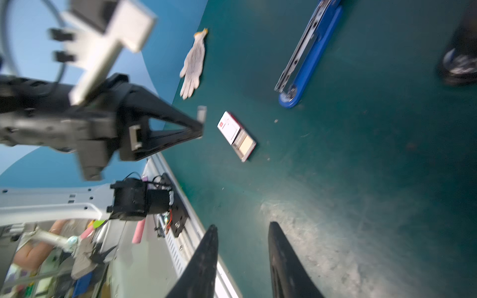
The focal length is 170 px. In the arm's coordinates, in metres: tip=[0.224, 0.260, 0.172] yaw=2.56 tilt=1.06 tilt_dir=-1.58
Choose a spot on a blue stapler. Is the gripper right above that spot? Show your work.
Blue stapler: pixel (327, 14)
Where the gripper would land: (330, 215)
Error right in the picture ≈ 0.049 m
Error up in the picture ≈ 0.250 m
Picture right, in the arm's axes = (cos(yaw), sin(yaw)) = (cos(2.56), sin(2.56)) = (-0.836, 0.549)
Picture up, in the arm's axes = (-sin(yaw), cos(yaw)) = (-0.549, -0.836)
Move = error right × picture right + error up × picture up = 0.049 × (-0.836, 0.549) + 0.250 × (-0.549, -0.836) = (-0.178, -0.182) m
Goal = tip + move = (0.224, 0.260) + (-0.178, -0.182) = (0.046, 0.078) m
Length of the move = √((-0.178)² + (-0.182)²) = 0.255 m
Lined up (within 0.02 m)? 0.255 ≥ 0.02, so no
